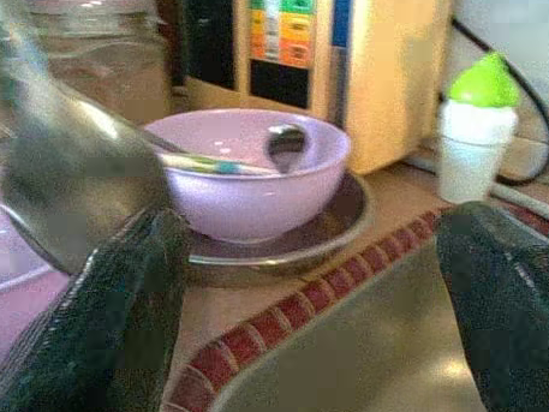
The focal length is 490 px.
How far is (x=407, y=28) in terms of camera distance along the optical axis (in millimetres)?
360

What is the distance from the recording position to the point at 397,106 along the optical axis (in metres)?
0.39

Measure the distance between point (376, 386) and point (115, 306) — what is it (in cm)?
34.2

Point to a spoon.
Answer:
(76,165)

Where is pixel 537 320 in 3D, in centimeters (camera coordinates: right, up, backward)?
(3.6, -1.6, -6.6)

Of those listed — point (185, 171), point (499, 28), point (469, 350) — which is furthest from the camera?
point (499, 28)

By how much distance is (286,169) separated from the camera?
36.1cm

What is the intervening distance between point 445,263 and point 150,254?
0.190ft

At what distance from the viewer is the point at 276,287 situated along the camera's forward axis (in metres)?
0.29

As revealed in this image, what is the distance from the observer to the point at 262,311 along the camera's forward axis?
0.891 ft

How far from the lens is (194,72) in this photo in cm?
47.7

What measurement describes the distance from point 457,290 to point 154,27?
1.309 feet

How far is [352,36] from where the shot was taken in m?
0.34

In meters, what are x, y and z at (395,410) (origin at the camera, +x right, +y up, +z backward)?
(0.094, -0.158, -0.381)

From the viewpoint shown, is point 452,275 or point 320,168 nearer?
point 452,275

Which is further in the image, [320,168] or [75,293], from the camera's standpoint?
[320,168]

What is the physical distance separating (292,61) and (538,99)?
0.21m

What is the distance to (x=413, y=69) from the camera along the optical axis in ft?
1.26
